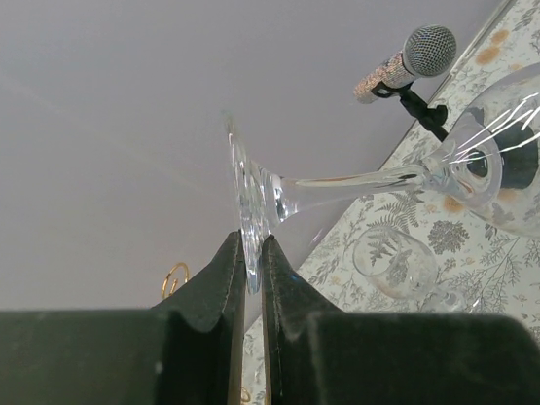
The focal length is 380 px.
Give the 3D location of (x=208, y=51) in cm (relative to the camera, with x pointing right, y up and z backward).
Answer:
(-9.4, 23.1, -57.6)

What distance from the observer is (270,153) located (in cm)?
68.6

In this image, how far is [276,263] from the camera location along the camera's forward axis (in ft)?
0.363

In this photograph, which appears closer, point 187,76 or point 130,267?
point 187,76

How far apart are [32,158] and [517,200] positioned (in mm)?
601

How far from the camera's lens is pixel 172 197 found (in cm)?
65.6

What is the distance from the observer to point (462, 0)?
2.277ft

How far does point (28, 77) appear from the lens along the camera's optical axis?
0.502 meters

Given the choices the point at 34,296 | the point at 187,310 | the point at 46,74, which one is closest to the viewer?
the point at 187,310

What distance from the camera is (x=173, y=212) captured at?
2.191 feet

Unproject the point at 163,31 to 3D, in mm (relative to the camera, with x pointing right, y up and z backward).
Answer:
(-153, 247, -541)

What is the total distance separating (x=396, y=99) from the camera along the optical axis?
0.734 m

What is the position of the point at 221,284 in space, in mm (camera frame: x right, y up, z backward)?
(-12, -20, -94)

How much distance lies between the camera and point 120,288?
693 millimetres

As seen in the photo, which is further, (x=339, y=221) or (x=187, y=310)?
(x=339, y=221)

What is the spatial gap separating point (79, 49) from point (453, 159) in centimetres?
53.0

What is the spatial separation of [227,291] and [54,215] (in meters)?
0.604

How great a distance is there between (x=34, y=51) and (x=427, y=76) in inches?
19.34

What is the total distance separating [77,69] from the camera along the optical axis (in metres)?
0.520

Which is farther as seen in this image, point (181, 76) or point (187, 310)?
point (181, 76)

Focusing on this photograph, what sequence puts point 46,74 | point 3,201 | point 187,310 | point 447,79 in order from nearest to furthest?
point 187,310 → point 46,74 → point 3,201 → point 447,79

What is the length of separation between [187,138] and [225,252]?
1.736 feet

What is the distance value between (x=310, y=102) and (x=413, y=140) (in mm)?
216
